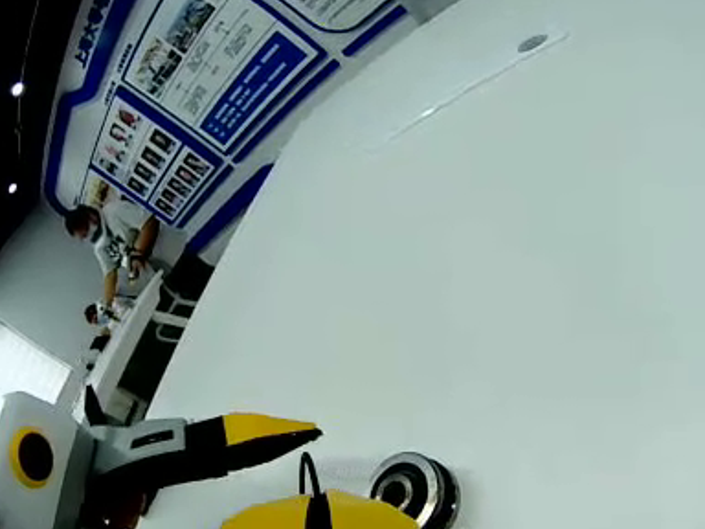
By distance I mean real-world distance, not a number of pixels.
- measured distance point (x=401, y=342) to point (x=35, y=210): 5.167 meters
- depth reading for point (x=592, y=180): 0.195 meters
- point (x=566, y=318) distance from lens: 0.161 meters
- point (x=320, y=28) depth from viewpoint: 1.908 meters
- camera-to-point (x=401, y=342) distance: 0.236 meters
- distance camera to point (x=35, y=210): 3.582 meters
- point (x=353, y=364) distance from point (x=566, y=318): 0.145 meters
